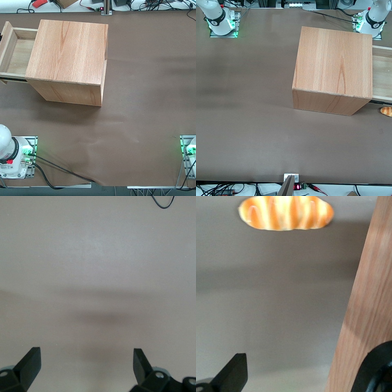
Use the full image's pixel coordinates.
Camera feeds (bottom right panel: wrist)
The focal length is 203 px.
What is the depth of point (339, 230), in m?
0.35
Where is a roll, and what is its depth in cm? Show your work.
Pixel: (284, 208)
Endpoints: (238, 210), (330, 205)
Span in the image = sqrt((330 - 238)^2 + (210 - 205)^2) = 92 px
Actual span: about 13.3 cm
Depth = focal length * actual span / span in the image = 203 * 13.3 / 92 = 29.3 cm
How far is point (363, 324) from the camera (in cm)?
17.8
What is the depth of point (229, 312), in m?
0.36
